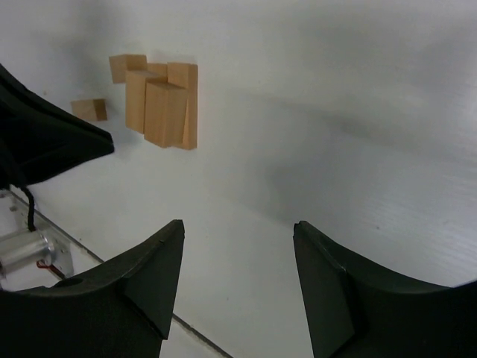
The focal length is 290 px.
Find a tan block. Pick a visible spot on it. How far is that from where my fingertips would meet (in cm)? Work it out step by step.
Where the fingertips would meet: at (238, 225), depth: about 14.9 cm
Tan block: at (136, 78), depth: about 24.3 cm
Forward = object depth - fingertip depth = 24.3 - 14.9 = 9.4 cm
Right of the fingertips: about -8.7 cm
Down from the fingertips: about -10.8 cm
Total distance = sqrt(forward^2 + right^2 + down^2) = sqrt(9.4^2 + (-8.7)^2 + (-10.8)^2) = 16.8 cm
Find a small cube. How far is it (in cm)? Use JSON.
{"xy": [88, 110], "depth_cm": 33.5}
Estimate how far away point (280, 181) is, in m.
0.241
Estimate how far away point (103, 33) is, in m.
0.302
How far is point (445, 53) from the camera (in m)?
0.160
